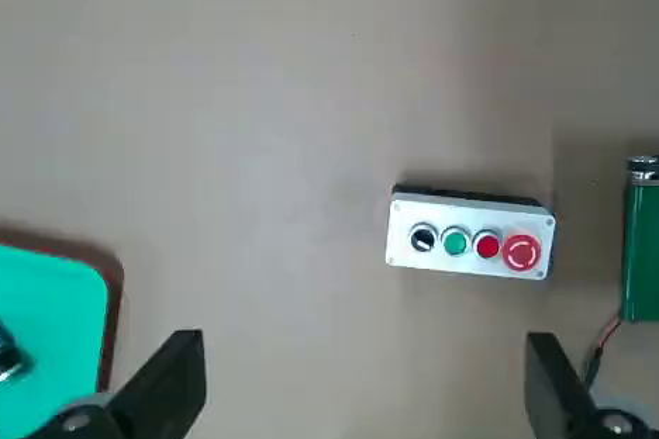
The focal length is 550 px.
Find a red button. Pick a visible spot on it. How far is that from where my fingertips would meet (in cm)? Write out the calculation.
Where the fingertips would meet: pixel (369, 341), depth: about 15.6 cm
Red button: pixel (523, 251), depth: about 54.9 cm
Ahead = object depth - fingertip depth = 54.9 - 15.6 = 39.3 cm
Right of the fingertips: about 13.4 cm
Down from the fingertips: about 3.7 cm
Distance = sqrt(ahead^2 + right^2 + down^2) = sqrt(39.3^2 + 13.4^2 + 3.7^2) = 41.7 cm
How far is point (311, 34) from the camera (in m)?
0.587
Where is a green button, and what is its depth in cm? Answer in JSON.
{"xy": [456, 241], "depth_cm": 55.5}
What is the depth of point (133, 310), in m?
0.652
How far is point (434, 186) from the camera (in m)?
0.622
